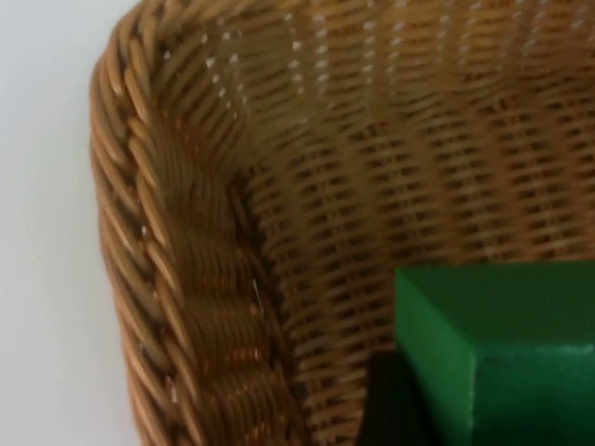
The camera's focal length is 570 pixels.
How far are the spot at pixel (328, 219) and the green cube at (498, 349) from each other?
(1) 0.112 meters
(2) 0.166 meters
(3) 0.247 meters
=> (1) 0.112 meters
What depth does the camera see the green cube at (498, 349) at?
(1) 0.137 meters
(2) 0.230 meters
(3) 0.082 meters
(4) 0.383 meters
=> (3) 0.082 meters
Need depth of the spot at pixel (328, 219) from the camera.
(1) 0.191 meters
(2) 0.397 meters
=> (1) 0.191 meters
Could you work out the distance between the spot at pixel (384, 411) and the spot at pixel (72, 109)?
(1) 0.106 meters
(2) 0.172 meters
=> (2) 0.172 meters
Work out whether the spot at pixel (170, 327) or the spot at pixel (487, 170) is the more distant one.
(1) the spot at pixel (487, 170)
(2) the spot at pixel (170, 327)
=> (1) the spot at pixel (487, 170)
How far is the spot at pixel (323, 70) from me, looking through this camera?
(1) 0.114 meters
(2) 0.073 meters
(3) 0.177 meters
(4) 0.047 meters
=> (3) 0.177 meters
